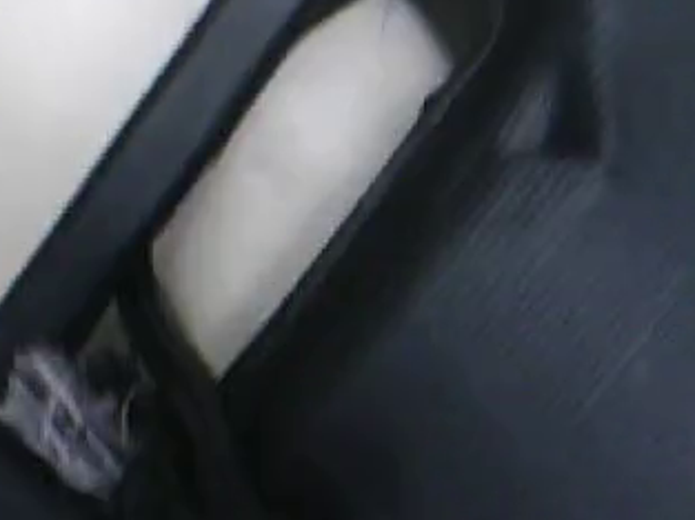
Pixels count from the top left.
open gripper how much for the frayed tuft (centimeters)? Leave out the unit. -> 1.3
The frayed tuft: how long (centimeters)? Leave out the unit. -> 2.2
